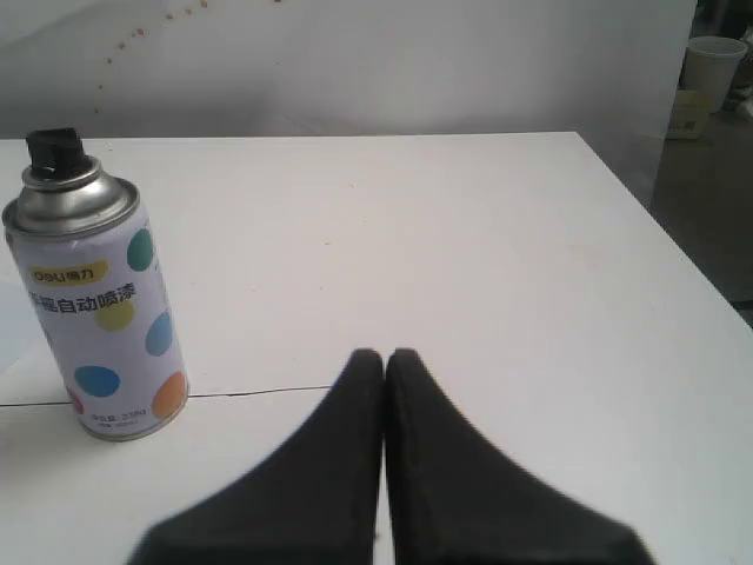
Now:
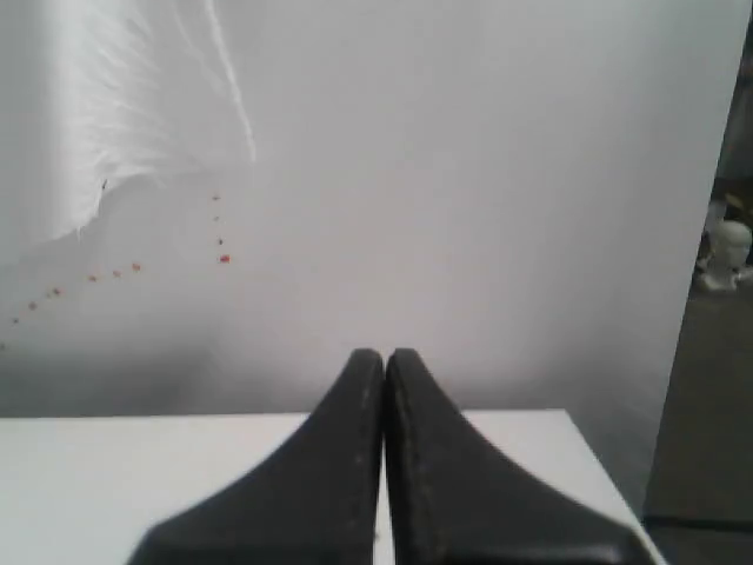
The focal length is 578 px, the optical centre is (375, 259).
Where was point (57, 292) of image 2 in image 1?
[140, 32]
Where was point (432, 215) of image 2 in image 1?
out of view
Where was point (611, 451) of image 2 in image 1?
[617, 170]
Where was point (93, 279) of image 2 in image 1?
[170, 17]
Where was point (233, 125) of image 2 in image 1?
out of view
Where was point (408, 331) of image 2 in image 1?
[441, 62]
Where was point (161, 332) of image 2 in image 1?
[229, 69]
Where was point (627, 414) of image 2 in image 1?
[634, 135]
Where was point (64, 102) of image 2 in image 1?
out of view
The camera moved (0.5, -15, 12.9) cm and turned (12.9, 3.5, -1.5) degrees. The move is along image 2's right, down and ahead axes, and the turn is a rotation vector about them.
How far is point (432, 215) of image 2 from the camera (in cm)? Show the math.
In image 1: out of view, so can't triangulate
Depth by eye ≈ 57.5 cm
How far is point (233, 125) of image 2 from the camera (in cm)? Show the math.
In image 1: out of view, so can't triangulate
Depth by eye ≈ 54.1 cm
